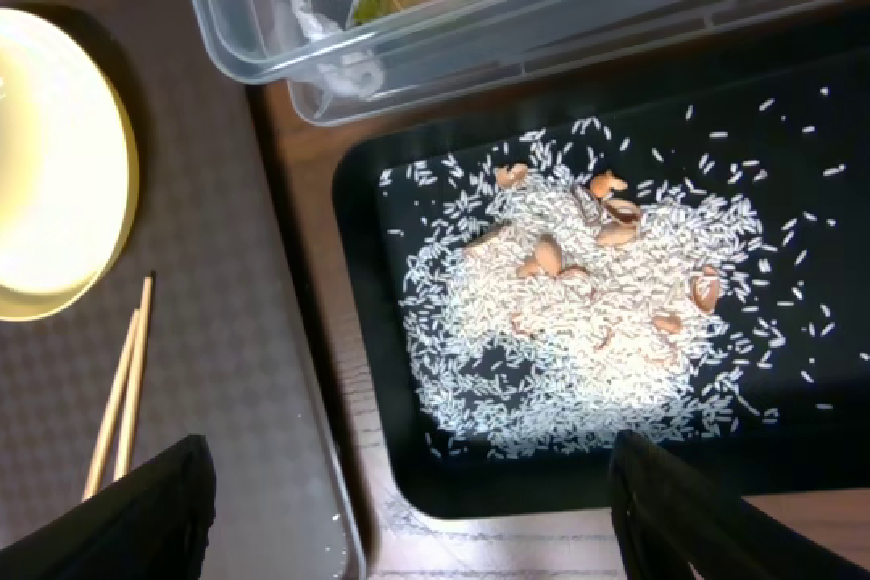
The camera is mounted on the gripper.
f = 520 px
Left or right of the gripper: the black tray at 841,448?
right
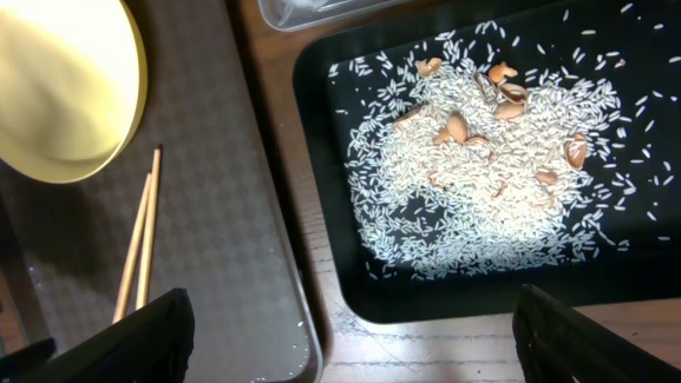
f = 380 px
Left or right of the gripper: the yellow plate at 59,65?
left
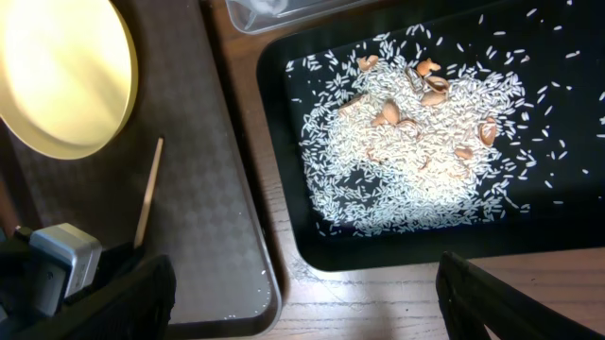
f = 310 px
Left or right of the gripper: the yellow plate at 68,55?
left
